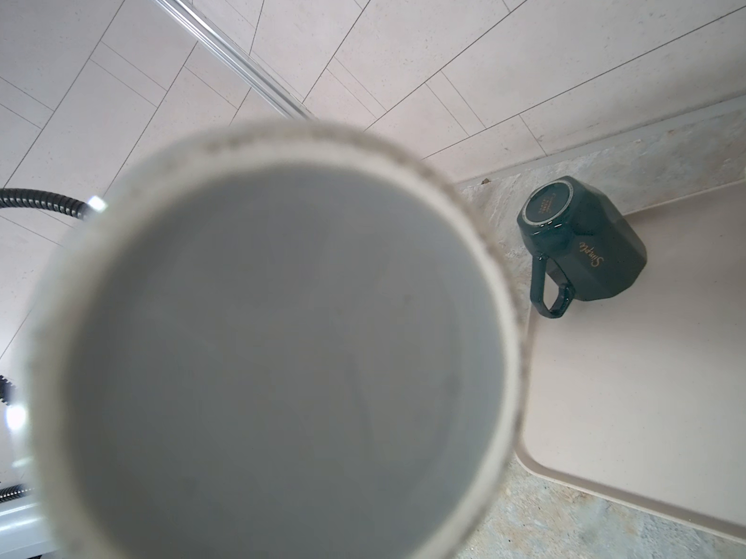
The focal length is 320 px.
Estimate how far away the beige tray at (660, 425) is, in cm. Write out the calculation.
Real size ≈ 28.0 cm
Edge pixels: (672, 202), (672, 518)
Apparent size = 518 − 202 = 316 px
Distance = focal length × real size / apparent size = 320 × 28.0 / 316 = 28.4 cm
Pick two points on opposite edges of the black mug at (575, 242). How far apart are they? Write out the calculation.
Real size ≈ 13.2 cm
Edge pixels: (552, 181), (597, 299)
Apparent size = √((597 − 552)² + (299 − 181)²) = 126 px
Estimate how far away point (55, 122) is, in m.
0.592
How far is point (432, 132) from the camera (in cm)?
59.5
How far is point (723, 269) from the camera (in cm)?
27.8
